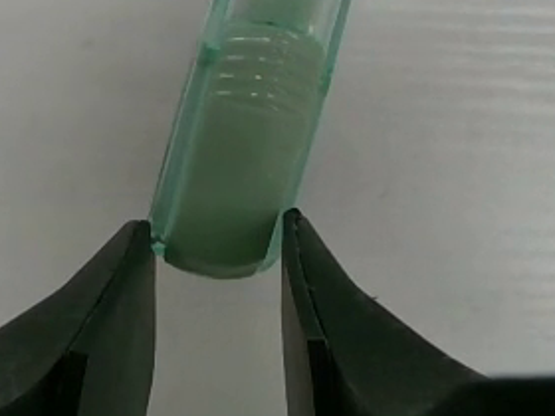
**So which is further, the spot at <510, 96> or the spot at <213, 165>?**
the spot at <510, 96>

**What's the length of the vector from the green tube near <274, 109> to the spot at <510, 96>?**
~2.4 inches

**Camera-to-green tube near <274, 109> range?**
~5.4 inches

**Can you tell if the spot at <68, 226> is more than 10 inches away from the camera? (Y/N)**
N

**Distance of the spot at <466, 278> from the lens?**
~7.3 inches

